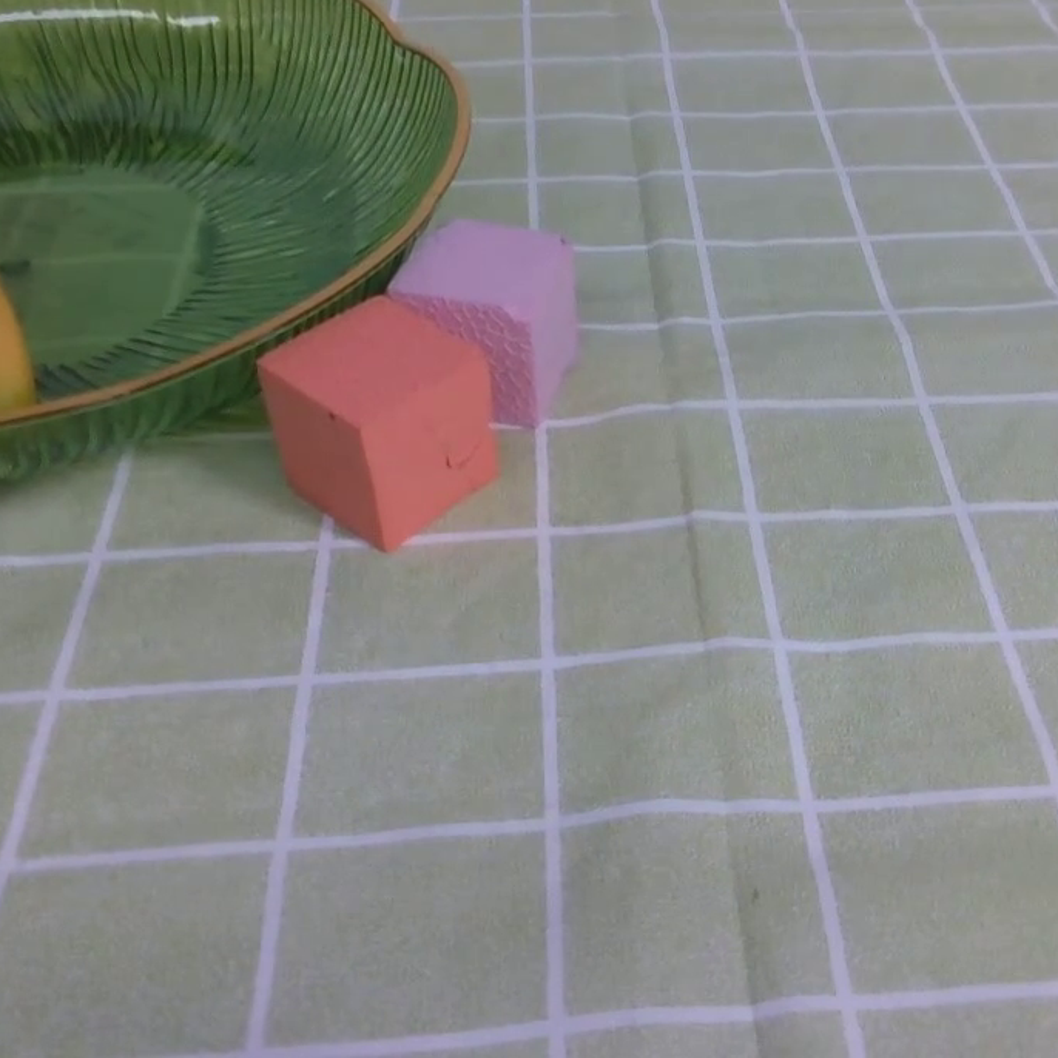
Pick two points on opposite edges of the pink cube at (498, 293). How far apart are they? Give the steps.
Actual size ~ 4.9 cm
Opposite edges: (442, 227), (567, 373)
Size in pixels = sqrt((567 - 442)**2 + (373 - 227)**2) = 192 px
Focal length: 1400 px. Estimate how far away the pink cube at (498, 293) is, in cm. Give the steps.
Distance = focal length * actual size / size in pixels = 1400 * 4.9 / 192 = 35.7 cm
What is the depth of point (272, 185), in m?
0.44
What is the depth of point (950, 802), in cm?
28.2
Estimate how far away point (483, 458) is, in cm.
34.3
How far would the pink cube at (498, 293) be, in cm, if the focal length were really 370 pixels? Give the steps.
Distance = focal length * actual size / size in pixels = 370 * 4.9 / 192 = 9.4 cm
